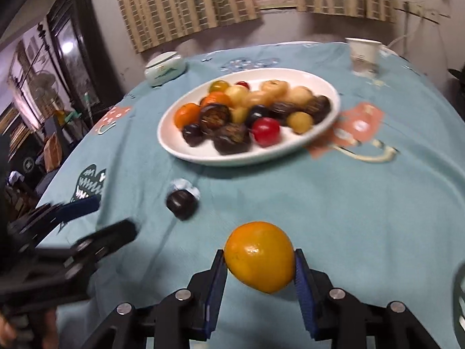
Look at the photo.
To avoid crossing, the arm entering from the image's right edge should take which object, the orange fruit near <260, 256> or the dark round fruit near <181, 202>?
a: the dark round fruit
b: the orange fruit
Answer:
b
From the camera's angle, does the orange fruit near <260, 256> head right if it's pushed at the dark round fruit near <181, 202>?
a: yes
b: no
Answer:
b
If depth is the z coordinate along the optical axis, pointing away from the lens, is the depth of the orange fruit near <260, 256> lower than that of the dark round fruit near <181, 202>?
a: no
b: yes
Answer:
b
